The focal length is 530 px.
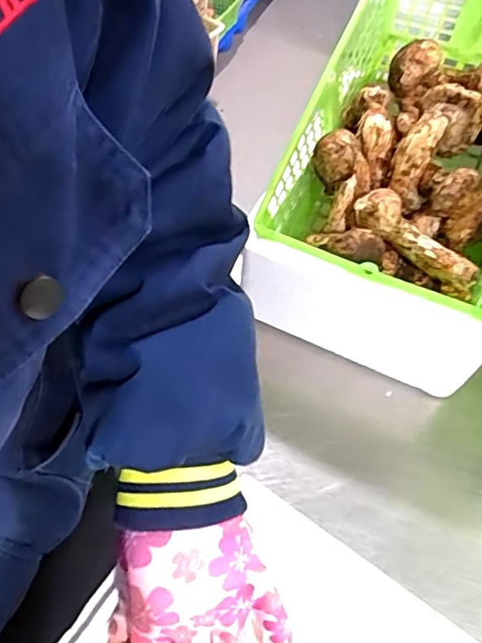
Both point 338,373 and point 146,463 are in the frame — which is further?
point 338,373

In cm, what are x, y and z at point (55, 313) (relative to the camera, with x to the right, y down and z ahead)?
(-6.0, -0.3, 16.6)

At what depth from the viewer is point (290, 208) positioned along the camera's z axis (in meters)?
0.53

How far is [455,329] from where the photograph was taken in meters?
0.45

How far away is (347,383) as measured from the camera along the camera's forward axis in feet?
1.78

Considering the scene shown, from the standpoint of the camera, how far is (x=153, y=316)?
28.8 cm

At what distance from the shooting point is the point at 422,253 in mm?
482

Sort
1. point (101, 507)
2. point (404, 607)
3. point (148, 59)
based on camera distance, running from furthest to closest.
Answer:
point (101, 507) > point (404, 607) > point (148, 59)

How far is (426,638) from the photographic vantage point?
43.9cm

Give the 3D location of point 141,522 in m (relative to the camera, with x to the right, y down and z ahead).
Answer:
(-0.054, 0.109, 0.290)

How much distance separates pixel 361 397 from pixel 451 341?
0.359ft

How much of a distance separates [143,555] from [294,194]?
37.1 centimetres

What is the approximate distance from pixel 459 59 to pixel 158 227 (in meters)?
0.48

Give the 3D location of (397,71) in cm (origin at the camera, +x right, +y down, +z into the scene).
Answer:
(16.1, -25.9, 55.0)

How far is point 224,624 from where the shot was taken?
0.965 ft

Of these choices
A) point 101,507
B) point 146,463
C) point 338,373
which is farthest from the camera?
point 338,373

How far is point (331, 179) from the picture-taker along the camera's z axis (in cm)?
51.0

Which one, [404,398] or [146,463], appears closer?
[146,463]

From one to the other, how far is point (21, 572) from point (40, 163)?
1.034 feet

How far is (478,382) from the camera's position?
1.806 feet

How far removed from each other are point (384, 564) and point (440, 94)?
0.42 meters

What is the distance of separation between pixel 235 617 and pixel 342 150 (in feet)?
1.27
